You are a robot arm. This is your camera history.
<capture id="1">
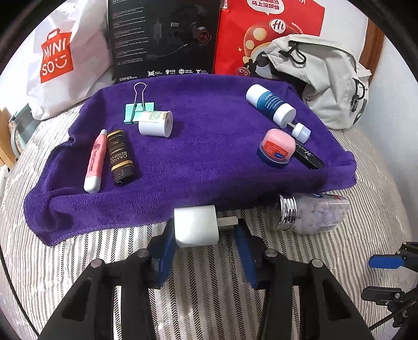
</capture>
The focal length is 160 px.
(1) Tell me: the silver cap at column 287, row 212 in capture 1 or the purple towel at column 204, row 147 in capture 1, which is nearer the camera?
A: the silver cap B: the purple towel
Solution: A
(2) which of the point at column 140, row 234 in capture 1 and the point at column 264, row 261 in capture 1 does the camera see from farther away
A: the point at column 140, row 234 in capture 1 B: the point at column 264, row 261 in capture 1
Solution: A
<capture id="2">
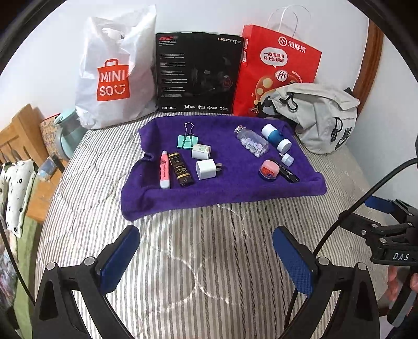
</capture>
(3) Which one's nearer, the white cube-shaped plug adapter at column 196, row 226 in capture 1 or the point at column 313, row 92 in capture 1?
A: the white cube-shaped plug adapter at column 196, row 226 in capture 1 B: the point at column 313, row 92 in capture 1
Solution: A
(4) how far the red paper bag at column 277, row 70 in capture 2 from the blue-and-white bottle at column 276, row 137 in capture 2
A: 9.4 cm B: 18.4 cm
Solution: B
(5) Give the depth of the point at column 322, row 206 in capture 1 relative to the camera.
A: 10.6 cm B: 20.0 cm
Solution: A
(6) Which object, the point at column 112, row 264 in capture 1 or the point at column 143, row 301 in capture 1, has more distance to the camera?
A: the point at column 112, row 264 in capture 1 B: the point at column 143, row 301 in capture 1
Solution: A
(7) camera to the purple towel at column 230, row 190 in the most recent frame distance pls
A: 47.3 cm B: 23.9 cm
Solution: B
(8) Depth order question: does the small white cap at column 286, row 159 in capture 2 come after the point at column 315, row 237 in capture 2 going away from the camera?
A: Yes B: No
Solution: A
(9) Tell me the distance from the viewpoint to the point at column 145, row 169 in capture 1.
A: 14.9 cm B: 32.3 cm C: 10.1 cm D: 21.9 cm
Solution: A
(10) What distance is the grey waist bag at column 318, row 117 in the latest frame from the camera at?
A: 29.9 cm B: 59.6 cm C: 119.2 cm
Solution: A
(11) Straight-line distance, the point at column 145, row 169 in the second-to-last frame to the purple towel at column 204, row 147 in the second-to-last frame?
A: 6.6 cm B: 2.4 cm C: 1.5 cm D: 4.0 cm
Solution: A
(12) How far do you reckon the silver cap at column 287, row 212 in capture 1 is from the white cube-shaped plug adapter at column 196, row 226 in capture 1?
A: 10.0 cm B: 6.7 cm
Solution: B
